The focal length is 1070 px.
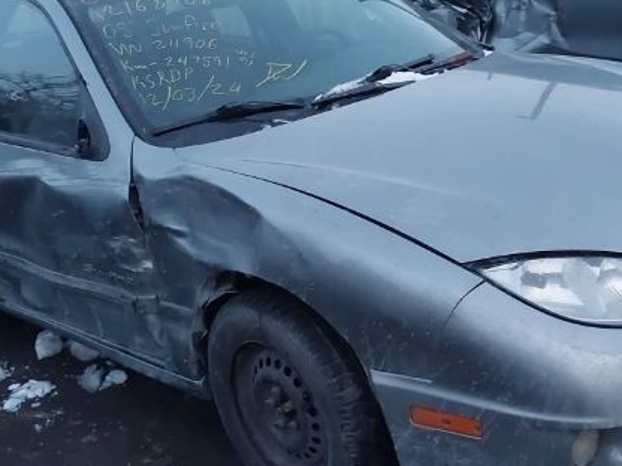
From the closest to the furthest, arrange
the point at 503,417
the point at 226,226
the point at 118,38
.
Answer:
the point at 503,417 → the point at 226,226 → the point at 118,38

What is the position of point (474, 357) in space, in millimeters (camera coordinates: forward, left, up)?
(2508, -387, -295)

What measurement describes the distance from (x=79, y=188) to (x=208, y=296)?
66 centimetres

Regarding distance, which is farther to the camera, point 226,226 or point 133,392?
point 133,392

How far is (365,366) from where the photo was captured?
8.97 ft

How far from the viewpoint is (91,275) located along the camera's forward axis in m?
3.62

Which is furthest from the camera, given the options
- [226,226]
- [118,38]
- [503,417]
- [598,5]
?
[598,5]

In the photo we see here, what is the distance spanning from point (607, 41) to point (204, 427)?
3.51m

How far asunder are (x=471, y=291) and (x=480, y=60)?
5.21 ft

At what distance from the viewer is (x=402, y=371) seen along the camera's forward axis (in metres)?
2.64

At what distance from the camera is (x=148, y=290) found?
11.1 ft

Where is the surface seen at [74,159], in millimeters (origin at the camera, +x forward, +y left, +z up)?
(3548, 779, 244)

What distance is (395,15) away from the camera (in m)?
4.11

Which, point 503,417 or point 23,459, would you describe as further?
point 23,459

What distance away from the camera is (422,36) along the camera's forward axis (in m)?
4.01

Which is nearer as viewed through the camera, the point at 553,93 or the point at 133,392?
the point at 553,93

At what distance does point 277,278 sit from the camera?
2867 mm

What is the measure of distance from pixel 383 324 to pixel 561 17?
4121mm

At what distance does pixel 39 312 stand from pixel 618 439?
2.33 m

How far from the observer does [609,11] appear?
19.7ft

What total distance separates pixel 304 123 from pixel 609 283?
3.74 ft

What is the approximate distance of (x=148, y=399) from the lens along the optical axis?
4173 millimetres

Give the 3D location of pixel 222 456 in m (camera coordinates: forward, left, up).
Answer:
(3.69, 0.30, -0.77)
